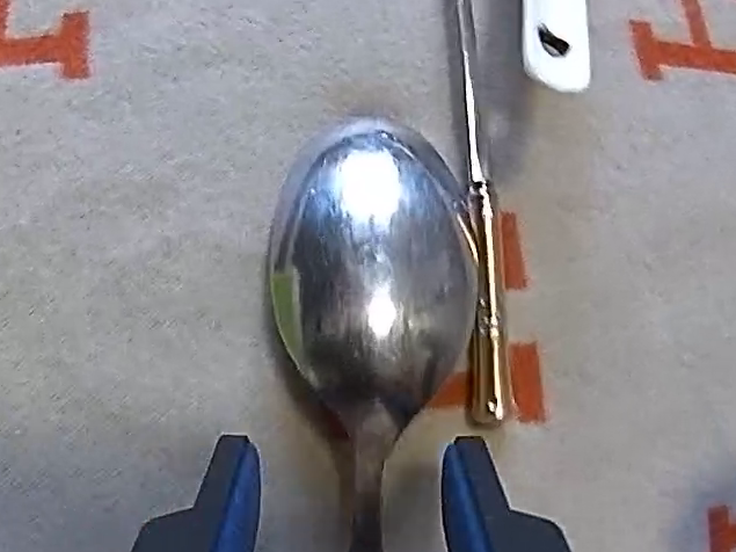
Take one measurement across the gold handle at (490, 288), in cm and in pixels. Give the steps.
Physical size: about 5.0 cm
Endpoints: (490, 187), (490, 425)
Apparent size = 425 - 187 = 238 px
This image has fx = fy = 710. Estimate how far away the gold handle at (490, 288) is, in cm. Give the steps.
Depth = focal length * physical size / apparent size = 710 * 5.0 / 238 = 14.9 cm
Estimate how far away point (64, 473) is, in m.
0.132
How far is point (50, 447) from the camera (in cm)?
13.2
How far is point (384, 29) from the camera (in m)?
0.153
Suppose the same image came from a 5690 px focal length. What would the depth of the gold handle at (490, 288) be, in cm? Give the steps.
Depth = focal length * physical size / apparent size = 5690 * 5.0 / 238 = 119.5 cm
